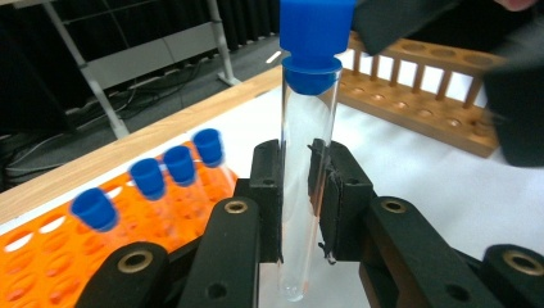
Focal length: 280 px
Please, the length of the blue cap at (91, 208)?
0.022m.
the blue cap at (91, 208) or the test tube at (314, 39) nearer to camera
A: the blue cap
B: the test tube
B
